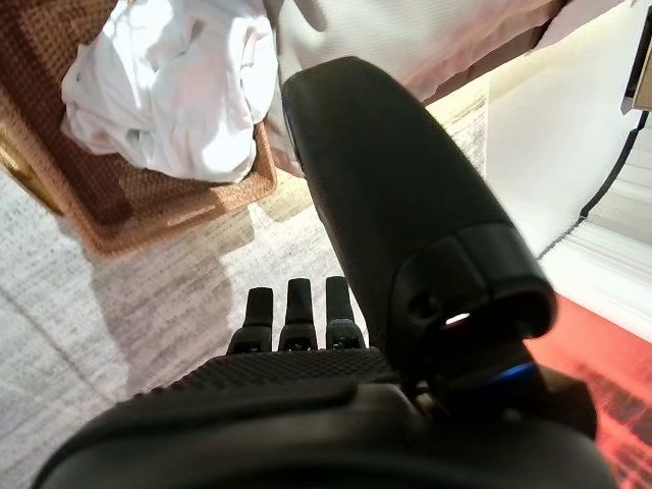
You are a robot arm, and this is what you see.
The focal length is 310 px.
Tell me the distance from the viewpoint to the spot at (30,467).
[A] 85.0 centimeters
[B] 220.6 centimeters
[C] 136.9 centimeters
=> A
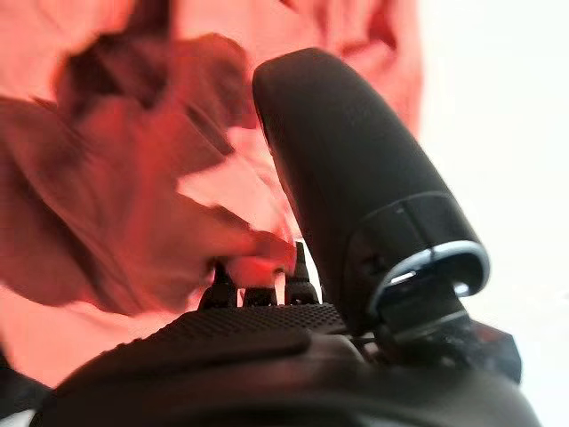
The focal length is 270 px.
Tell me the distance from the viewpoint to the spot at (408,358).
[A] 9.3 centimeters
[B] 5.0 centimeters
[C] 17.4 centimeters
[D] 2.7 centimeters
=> B
